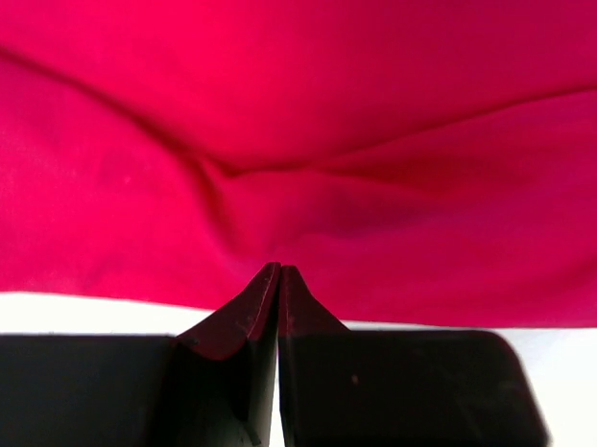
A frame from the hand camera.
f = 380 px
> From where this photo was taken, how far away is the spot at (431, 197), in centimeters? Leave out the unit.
17.0
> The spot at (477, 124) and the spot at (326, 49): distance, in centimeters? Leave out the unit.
6.7
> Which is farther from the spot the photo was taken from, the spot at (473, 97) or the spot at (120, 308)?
spot at (120, 308)
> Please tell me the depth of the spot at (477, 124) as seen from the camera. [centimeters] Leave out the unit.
15.2
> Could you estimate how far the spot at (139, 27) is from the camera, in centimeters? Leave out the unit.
14.6
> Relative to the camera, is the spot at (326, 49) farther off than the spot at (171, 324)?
No
